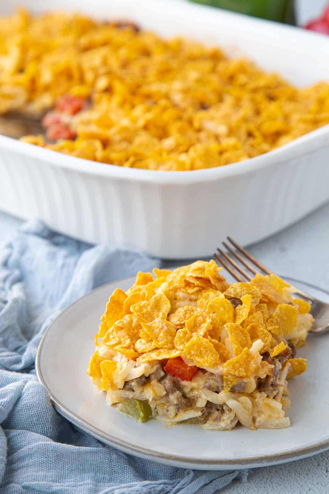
1. So how far is the green bell pepper piece @ (135, 409) from the golden corn flake @ (112, 311)? I need it in centimetres. Round it. Use a full sentence.
In the real scene, the green bell pepper piece @ (135, 409) and the golden corn flake @ (112, 311) are separated by 5 centimeters, point to point.
2. How far away does the green bell pepper piece @ (135, 409) sit from the point where this was shot? I need it in centimetres. Round it. Use a full sentence.
The green bell pepper piece @ (135, 409) is at a depth of 36 centimeters.
